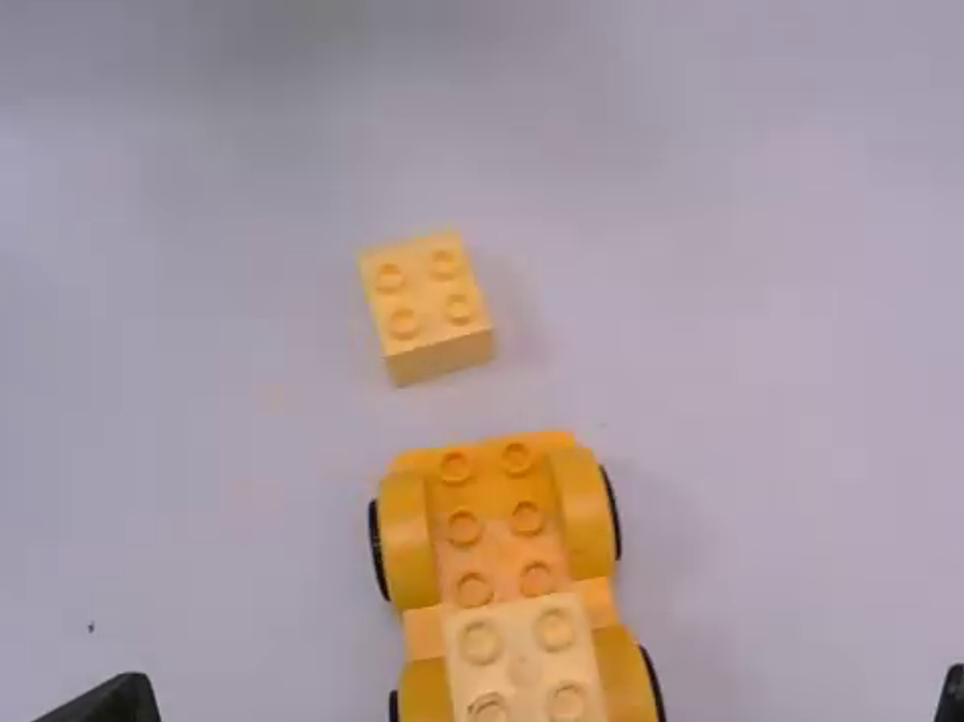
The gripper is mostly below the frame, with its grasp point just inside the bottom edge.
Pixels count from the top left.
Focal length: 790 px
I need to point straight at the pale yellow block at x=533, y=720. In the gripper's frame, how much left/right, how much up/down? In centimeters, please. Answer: left by 0.3 / down by 5.1
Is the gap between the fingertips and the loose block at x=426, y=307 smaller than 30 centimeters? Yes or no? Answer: yes
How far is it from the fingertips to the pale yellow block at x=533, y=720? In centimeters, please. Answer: 7.0
